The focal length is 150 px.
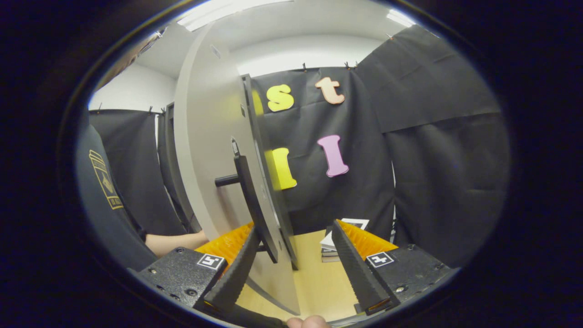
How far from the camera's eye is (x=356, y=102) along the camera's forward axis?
0.912 metres

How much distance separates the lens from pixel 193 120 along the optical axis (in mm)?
108

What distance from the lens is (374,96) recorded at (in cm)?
86.2

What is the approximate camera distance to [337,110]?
923mm

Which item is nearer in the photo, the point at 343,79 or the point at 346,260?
the point at 346,260

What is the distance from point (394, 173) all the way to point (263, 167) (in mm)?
915

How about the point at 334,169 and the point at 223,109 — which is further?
the point at 334,169

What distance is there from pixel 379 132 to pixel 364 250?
1048mm

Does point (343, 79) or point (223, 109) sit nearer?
point (223, 109)

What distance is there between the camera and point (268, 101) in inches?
37.06

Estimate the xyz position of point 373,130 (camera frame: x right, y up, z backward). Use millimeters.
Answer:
(564, 291, -890)

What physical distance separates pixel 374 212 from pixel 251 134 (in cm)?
90.0

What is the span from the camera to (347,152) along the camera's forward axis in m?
0.876

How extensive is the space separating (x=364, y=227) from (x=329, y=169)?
0.447 metres

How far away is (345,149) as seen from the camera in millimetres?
880

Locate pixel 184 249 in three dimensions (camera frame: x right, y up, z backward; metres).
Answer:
(-0.075, -0.064, -0.064)

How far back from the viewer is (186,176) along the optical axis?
100 mm
